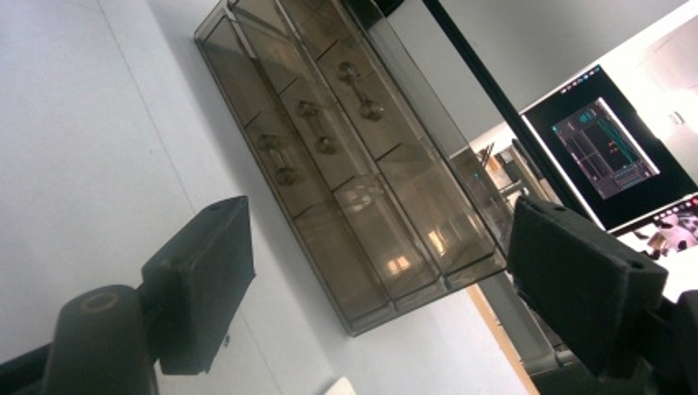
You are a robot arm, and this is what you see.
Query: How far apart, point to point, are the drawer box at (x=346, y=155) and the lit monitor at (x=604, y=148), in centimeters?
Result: 176.8 cm
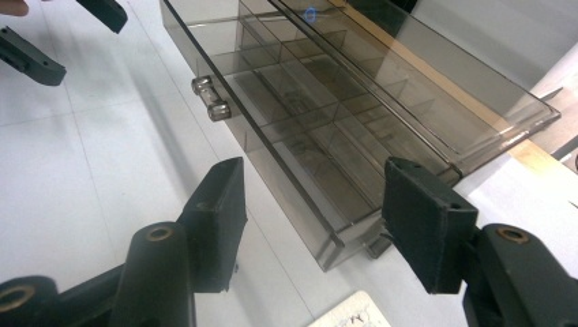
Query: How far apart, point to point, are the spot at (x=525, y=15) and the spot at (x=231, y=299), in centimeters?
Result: 176.2 cm
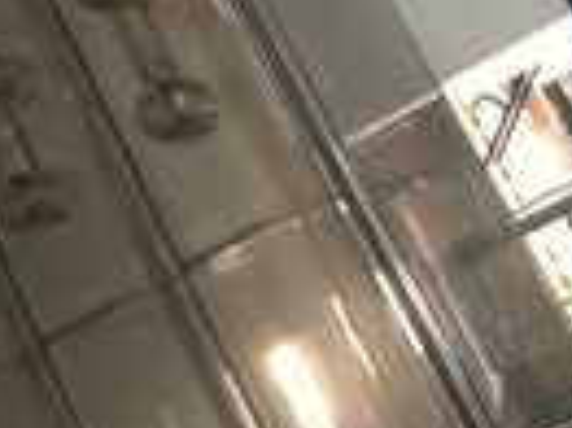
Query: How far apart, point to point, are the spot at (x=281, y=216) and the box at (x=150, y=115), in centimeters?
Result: 2.8 cm
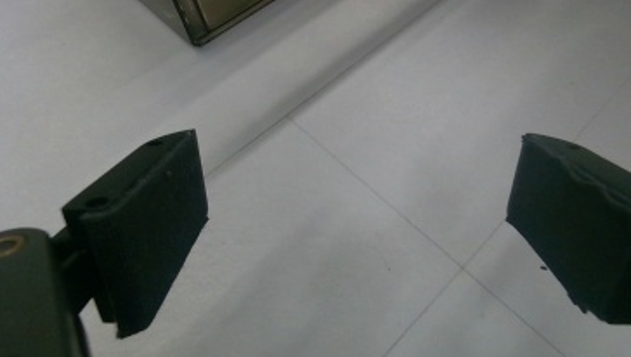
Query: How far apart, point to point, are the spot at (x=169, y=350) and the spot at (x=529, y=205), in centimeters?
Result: 11.3 cm
